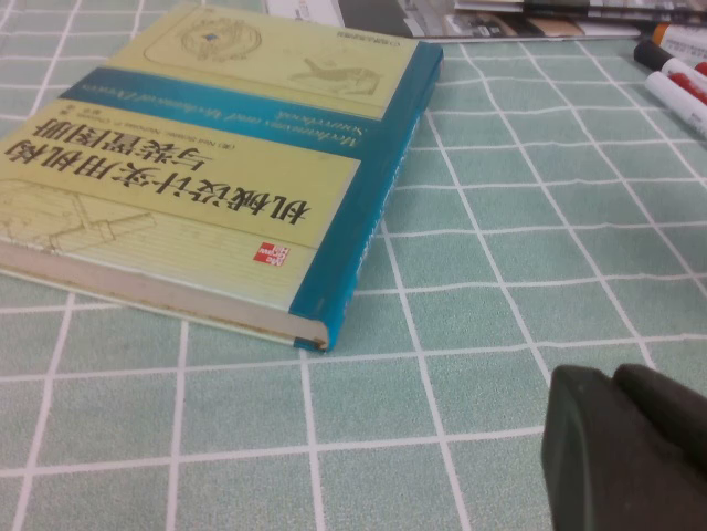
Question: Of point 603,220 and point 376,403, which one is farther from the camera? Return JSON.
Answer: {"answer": "point 603,220"}

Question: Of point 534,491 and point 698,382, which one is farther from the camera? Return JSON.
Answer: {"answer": "point 698,382"}

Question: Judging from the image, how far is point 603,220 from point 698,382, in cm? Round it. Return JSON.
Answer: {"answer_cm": 11}

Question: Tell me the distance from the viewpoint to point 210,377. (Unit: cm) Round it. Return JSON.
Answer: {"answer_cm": 27}

